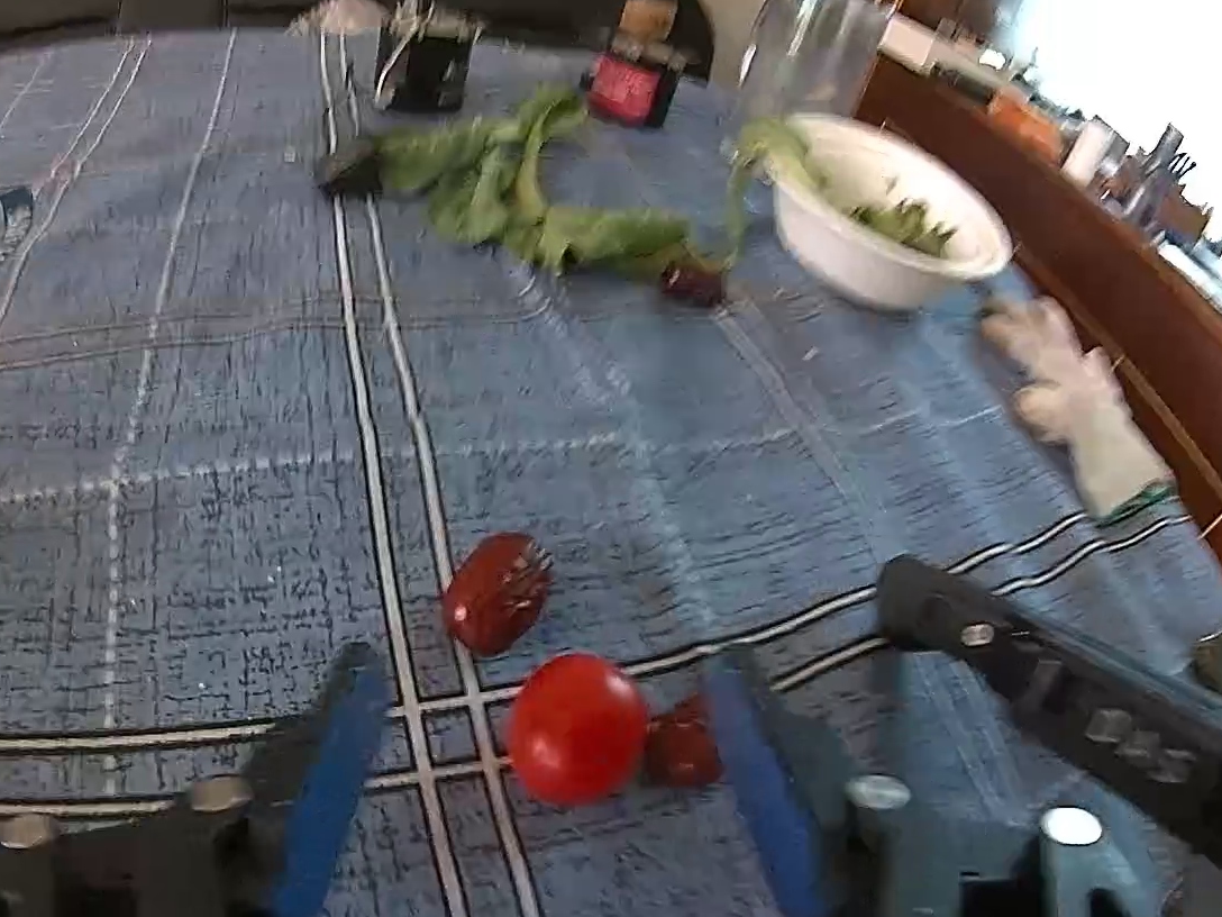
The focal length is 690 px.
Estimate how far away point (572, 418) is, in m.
0.218
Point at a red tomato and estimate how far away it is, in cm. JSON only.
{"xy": [576, 729], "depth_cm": 13.1}
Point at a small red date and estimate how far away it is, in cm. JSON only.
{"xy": [678, 740], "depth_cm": 14.5}
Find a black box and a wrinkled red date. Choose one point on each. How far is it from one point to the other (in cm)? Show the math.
Black box: at (423, 65), depth: about 34.3 cm
Wrinkled red date: at (494, 607), depth: about 15.6 cm
Offset in the image plane: about 27.2 cm
Depth offset = 34.3 - 15.6 = 18.7 cm
Total distance = sqrt(offset in the image plane^2 + depth offset^2) = sqrt(27.2^2 + 18.7^2) = 33.0 cm
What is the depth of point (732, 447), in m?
0.230
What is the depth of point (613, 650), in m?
0.170
